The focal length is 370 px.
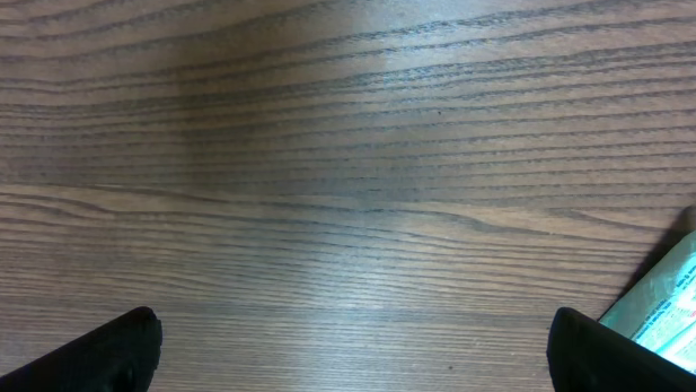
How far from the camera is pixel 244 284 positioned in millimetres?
211

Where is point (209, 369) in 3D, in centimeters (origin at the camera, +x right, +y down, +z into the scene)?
(-9.1, 11.4, 23.9)

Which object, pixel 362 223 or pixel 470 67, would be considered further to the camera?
pixel 362 223

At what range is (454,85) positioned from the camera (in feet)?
0.550

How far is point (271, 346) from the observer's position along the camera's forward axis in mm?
231

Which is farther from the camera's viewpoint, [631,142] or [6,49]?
[631,142]

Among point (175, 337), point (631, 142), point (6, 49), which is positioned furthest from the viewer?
point (175, 337)

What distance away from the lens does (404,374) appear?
243mm

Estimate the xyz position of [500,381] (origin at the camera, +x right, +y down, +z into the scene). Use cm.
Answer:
(10.5, 12.7, 24.8)

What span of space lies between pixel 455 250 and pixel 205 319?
15.3 centimetres

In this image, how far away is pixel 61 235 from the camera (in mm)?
196

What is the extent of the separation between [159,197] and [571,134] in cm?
20.9

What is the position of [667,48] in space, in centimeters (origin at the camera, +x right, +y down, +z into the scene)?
(14.3, -6.6, 16.3)

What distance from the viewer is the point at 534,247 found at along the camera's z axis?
8.05 inches

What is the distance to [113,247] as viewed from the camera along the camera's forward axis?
0.655ft

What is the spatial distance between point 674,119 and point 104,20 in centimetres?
26.5

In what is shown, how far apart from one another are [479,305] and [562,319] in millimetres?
145

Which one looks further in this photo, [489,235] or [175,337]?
[175,337]

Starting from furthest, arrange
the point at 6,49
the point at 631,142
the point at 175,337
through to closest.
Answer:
the point at 175,337
the point at 631,142
the point at 6,49

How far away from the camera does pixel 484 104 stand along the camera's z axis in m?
0.172

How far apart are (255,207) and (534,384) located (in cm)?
22.5

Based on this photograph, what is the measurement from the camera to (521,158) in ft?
0.599

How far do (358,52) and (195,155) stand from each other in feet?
0.301
